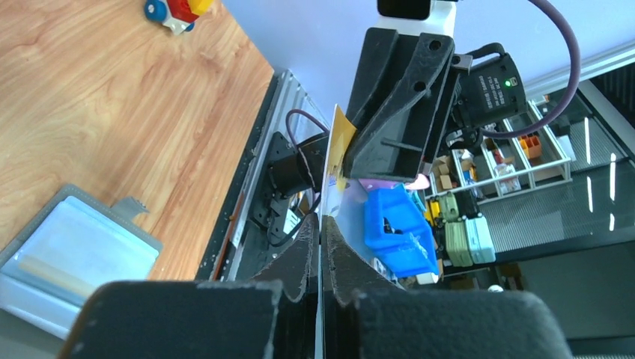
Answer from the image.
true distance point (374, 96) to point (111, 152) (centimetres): 27.3
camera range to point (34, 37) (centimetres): 29.5
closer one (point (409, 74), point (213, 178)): point (409, 74)
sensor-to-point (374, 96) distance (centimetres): 21.0
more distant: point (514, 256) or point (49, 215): point (514, 256)
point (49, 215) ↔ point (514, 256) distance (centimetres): 466.2
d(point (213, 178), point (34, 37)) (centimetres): 22.2
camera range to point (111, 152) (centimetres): 32.4
